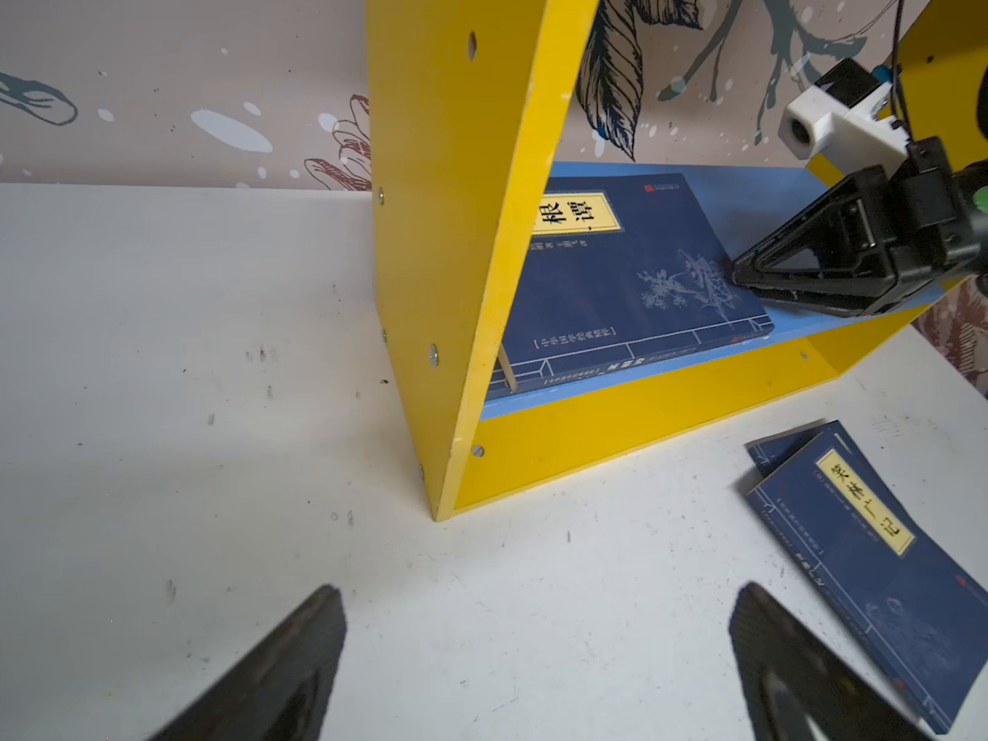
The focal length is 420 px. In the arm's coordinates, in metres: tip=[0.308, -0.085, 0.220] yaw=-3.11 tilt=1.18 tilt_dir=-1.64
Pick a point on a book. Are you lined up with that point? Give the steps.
Book: pixel (628, 296)
Spot straight below the gripper: (447, 693)
Gap right in the image ≈ 0.072 m
Gap up in the image ≈ 0.171 m
Image right, in the arm's axes = (cos(yaw), sin(yaw)) = (cos(-3.11), sin(-3.11)) = (-1.000, -0.032)
Image up, in the arm's axes = (-sin(yaw), cos(yaw)) = (0.032, -1.000)
Move = gap right · image right + gap up · image up = 0.072 · (-1.000, -0.032) + 0.171 · (0.032, -1.000) = (-0.067, -0.173) m
New position = tip + move = (0.308, -0.085) + (-0.067, -0.173) = (0.241, -0.258) m
Distance to move = √((-0.067)² + (-0.173)²) = 0.186 m
Lined up (within 0.02 m)? 0.186 ≥ 0.02, so no
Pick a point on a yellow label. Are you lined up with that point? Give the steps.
Yellow label: pixel (831, 464)
Spot straight below the gripper: (447, 693)
Gap right in the image ≈ 0.345 m
Gap up in the image ≈ 0.167 m
Image right, in the arm's axes = (cos(yaw), sin(yaw)) = (cos(-3.11), sin(-3.11)) = (-1.000, -0.032)
Image up, in the arm's axes = (-sin(yaw), cos(yaw)) = (0.032, -1.000)
Move = gap right · image right + gap up · image up = 0.345 · (-1.000, -0.032) + 0.167 · (0.032, -1.000) = (-0.340, -0.178) m
New position = tip + move = (0.308, -0.085) + (-0.340, -0.178) = (-0.032, -0.263) m
Distance to move = √((-0.340)² + (-0.178)²) = 0.384 m
Lined up (within 0.02 m)? 0.384 ≥ 0.02, so no
